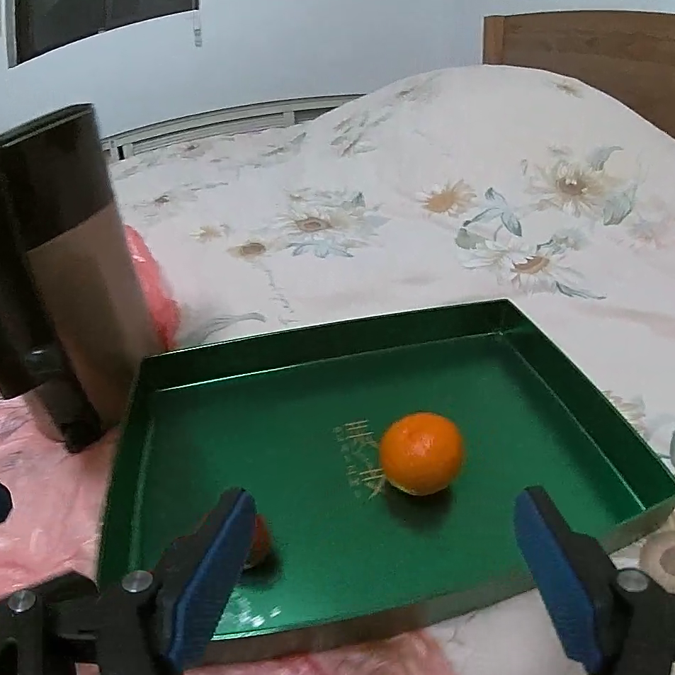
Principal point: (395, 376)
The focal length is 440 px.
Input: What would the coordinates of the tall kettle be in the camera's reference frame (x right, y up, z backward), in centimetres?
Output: (-21.6, 9.3, -18.3)
